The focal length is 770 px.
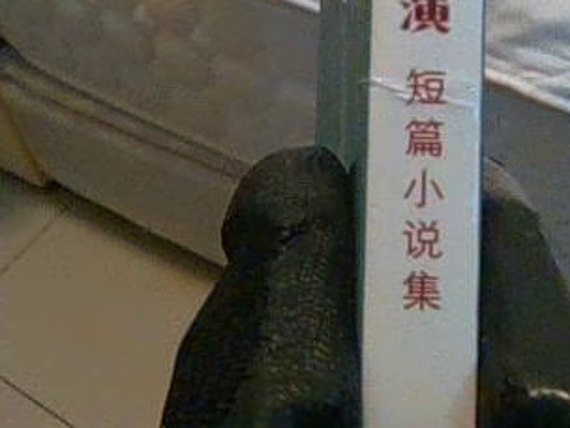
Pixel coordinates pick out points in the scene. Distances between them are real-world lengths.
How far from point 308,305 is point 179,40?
2.172 ft

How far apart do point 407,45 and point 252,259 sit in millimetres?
24

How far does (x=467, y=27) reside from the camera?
0.208ft

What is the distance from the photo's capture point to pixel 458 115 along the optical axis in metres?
0.063

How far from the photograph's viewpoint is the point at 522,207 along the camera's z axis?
0.077 metres

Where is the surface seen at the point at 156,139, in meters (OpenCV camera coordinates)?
(-0.142, -0.084, 0.863)

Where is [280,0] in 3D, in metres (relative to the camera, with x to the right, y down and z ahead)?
(-0.003, -0.167, 0.584)

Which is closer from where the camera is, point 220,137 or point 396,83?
point 396,83

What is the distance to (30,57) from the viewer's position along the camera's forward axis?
89.7 cm

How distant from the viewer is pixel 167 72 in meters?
0.747

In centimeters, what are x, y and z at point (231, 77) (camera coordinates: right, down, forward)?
(-4.7, -12.5, 69.1)

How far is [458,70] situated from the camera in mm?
63

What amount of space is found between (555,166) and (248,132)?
1.005ft

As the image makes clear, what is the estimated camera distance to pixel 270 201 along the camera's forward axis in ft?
0.249

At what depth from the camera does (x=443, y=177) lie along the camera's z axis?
0.207 feet

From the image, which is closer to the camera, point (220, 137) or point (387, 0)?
point (387, 0)

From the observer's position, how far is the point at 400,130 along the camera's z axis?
0.063 metres

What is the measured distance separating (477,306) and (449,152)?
0.51 inches

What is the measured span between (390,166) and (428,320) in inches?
0.51
